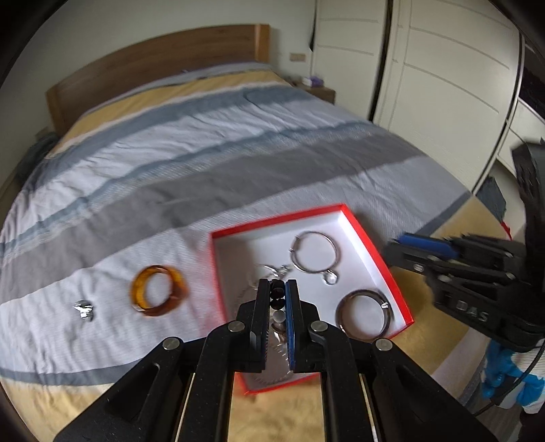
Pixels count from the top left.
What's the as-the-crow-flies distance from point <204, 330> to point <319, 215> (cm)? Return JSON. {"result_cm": 22.8}
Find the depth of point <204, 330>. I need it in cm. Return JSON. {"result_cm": 21.8}
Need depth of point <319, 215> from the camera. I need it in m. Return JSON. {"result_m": 0.317}
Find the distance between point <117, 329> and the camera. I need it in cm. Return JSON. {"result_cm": 19.9}
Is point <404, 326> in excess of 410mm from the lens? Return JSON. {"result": false}
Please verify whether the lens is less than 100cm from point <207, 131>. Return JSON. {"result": true}
